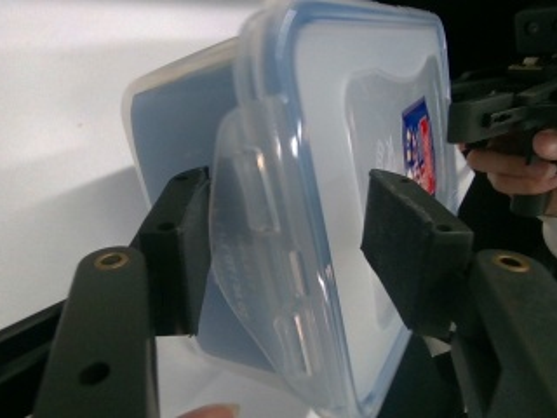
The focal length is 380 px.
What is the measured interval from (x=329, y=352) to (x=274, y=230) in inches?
1.64

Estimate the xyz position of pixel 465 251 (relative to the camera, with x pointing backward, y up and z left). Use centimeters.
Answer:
(-7.8, -0.9, -3.8)

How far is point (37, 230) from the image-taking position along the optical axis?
129 millimetres

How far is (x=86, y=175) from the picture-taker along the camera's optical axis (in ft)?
0.489

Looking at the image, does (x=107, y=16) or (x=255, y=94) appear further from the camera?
(x=107, y=16)

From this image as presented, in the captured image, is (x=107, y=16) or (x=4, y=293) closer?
(x=4, y=293)

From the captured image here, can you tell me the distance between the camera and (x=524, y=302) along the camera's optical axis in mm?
63

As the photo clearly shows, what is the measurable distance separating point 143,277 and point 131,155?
11.5 cm

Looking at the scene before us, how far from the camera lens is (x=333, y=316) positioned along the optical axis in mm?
106

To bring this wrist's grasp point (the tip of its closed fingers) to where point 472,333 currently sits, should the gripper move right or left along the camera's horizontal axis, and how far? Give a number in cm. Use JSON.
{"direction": "right", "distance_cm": 3.7}

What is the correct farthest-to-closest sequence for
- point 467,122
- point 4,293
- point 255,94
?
1. point 467,122
2. point 4,293
3. point 255,94

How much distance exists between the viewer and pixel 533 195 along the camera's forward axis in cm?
28.7

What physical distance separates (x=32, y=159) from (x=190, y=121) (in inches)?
2.71

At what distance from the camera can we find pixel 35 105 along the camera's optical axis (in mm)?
146

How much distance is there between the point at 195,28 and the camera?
0.236 metres

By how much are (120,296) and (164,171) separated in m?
0.081

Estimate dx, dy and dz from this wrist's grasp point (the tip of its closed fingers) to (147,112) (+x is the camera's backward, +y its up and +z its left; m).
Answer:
(-0.021, 0.029, 0.046)

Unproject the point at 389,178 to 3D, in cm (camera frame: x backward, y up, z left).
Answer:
(-10.3, 0.8, -3.0)

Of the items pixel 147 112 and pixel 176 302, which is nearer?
pixel 176 302

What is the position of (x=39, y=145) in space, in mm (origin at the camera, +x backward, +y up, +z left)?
(-140, 24, 92)

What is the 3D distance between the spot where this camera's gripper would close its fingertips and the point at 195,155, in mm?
32

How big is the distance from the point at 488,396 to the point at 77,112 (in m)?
0.169

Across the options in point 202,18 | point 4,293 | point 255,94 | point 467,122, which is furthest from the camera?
point 202,18

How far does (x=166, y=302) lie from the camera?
0.081 metres

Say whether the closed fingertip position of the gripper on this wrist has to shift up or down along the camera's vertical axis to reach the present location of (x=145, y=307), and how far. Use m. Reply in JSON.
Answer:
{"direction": "down", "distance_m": 0.020}

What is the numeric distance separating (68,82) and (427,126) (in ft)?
0.624

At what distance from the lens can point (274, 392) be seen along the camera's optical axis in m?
0.172
